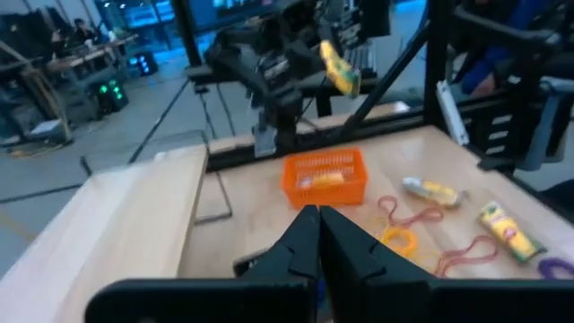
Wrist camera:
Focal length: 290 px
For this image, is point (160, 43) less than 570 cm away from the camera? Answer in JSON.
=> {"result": true}
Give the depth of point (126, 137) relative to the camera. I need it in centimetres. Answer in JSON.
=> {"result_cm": 307.3}
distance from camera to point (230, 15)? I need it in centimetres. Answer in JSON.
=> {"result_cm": 105.2}
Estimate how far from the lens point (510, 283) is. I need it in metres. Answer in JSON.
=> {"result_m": 0.035}
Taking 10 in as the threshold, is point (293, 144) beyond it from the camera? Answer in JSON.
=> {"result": true}
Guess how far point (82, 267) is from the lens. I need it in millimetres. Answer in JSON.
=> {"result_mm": 293}
